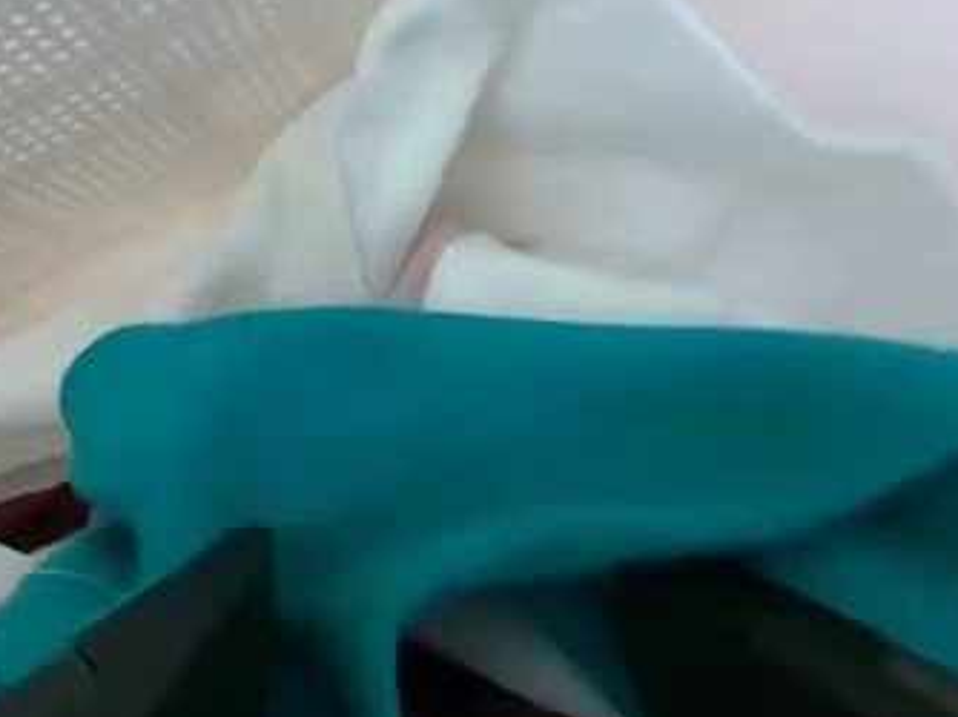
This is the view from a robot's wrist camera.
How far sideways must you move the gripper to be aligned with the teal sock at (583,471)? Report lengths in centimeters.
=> 1.2cm to the right.
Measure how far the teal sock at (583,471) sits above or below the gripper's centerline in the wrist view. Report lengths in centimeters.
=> 1.8cm up.
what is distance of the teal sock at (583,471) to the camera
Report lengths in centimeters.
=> 9.1cm.
